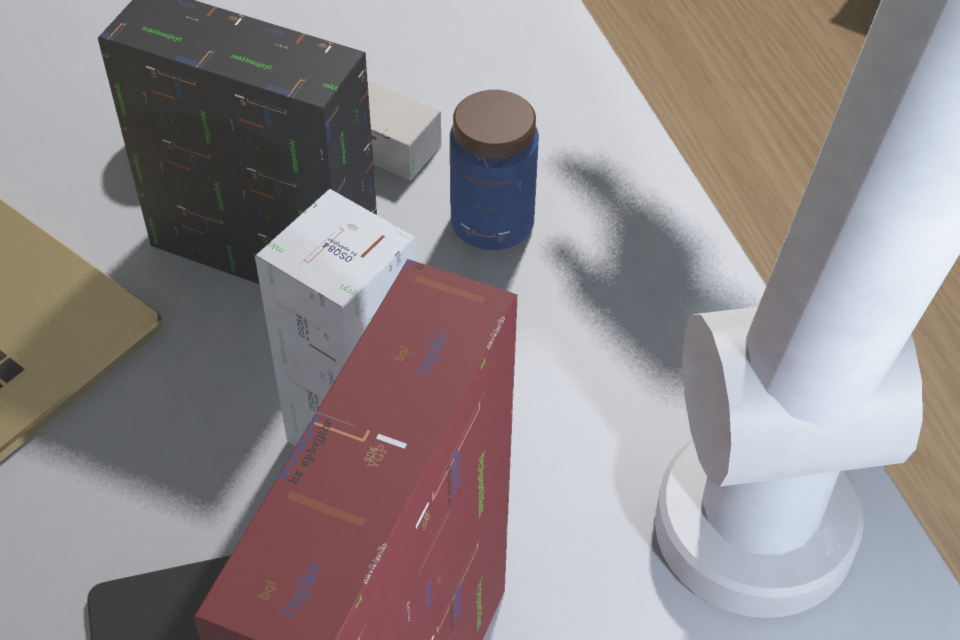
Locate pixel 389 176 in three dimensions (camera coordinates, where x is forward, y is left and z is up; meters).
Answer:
(1.162, 0.073, 0.115)

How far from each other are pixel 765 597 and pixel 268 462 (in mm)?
343

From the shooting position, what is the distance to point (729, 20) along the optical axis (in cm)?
229.8

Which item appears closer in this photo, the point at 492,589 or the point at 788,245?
the point at 788,245

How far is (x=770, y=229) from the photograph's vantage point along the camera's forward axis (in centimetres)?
201.9

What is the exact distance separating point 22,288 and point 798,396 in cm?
59.5

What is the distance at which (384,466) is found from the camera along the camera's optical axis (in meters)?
0.64

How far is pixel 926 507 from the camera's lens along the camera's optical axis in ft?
5.71

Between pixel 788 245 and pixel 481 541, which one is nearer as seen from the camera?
pixel 788 245

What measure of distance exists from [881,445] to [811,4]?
5.427ft

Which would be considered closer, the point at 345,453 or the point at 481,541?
the point at 345,453

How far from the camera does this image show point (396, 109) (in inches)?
45.43

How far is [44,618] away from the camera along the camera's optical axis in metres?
0.92

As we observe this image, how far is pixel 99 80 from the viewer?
123.1cm

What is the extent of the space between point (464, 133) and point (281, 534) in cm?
47.9

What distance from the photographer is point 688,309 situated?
107.9 centimetres

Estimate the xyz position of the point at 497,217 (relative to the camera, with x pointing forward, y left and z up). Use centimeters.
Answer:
(107.8, -1.3, 7.6)
